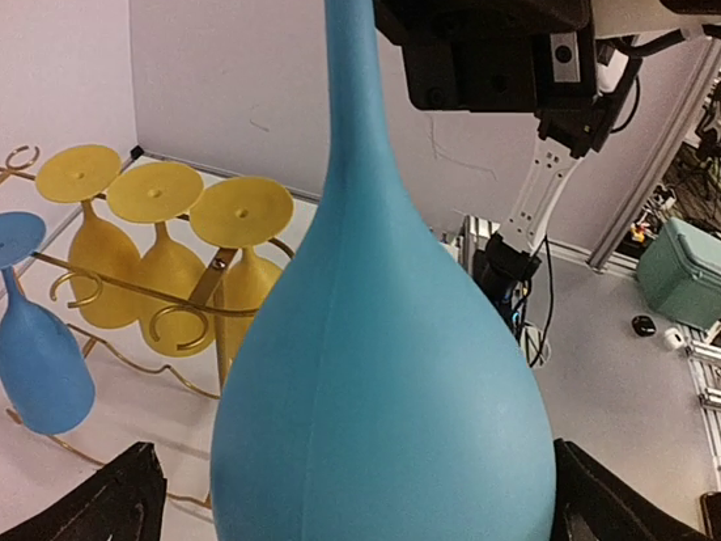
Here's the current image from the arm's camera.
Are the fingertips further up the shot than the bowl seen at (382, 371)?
No.

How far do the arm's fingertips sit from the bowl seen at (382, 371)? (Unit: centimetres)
Approximately 4.3 centimetres.

